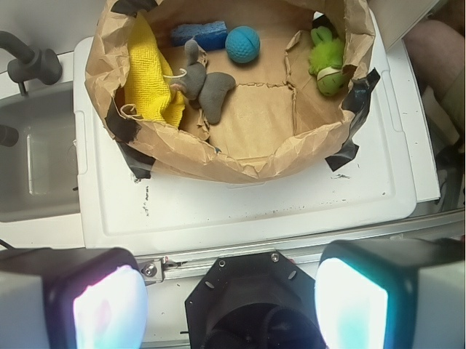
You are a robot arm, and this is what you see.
Edge to edge, the blue ball spans 0.040 m.
In this image, the depth of the blue ball is roughly 0.268 m.
A straight line from the green animal at (328, 59) to the blue ball at (242, 43) would be 0.100 m long.
The z-distance from the camera to the green animal is 0.266 m.
